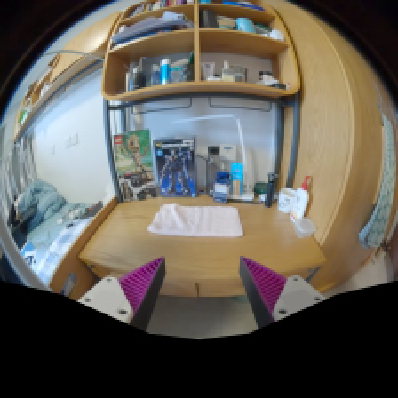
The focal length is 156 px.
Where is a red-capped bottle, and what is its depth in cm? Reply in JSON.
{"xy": [306, 185], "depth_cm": 50.6}
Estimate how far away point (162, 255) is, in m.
0.47
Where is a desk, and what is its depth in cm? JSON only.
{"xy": [134, 249], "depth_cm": 48.5}
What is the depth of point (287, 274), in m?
0.38
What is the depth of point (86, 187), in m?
1.04
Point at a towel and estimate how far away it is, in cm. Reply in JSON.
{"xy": [196, 221], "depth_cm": 60.9}
